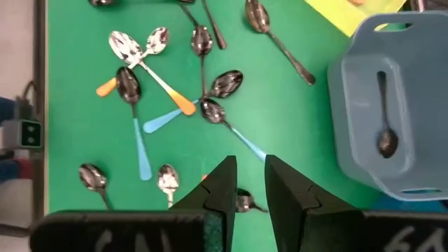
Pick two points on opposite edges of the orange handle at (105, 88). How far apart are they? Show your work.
Real size ≈ 4.1 cm
Endpoints: (97, 94), (116, 82)
Size in pixels = √((116 - 97)² + (94 - 82)²) = 22 px
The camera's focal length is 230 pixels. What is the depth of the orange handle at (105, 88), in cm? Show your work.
Depth = focal length × real size / size in pixels = 230 × 4.1 / 22 = 42.9 cm
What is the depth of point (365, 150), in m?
0.44
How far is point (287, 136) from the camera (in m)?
0.43
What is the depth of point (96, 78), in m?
0.41
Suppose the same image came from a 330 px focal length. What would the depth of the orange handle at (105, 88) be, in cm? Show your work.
Depth = focal length × real size / size in pixels = 330 × 4.1 / 22 = 61.5 cm
